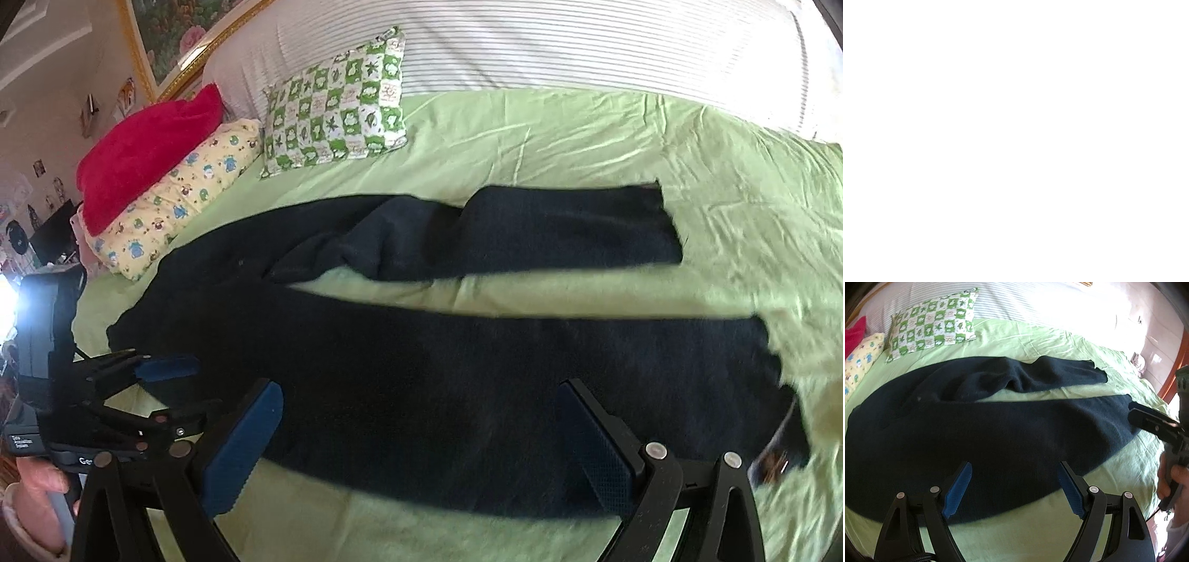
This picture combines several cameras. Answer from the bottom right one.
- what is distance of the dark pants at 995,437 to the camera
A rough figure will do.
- Approximately 6 inches.
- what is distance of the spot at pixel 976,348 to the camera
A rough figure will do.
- Approximately 13 inches.
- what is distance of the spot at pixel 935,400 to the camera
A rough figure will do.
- Approximately 7 inches.
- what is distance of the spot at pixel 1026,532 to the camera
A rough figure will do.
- Approximately 5 inches.
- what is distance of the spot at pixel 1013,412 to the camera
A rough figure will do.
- Approximately 7 inches.
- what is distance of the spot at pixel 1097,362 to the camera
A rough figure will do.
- Approximately 15 inches.
